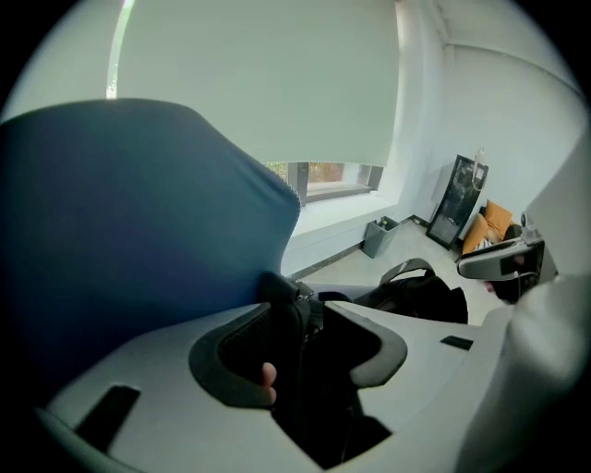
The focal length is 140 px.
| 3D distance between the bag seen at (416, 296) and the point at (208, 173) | 14.7 inches. |
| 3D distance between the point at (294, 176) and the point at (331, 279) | 27.7 inches. |
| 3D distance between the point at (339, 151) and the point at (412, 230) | 56.6 inches. |
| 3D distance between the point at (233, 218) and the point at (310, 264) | 29.1 inches. |
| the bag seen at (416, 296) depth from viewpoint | 7.7 inches. |
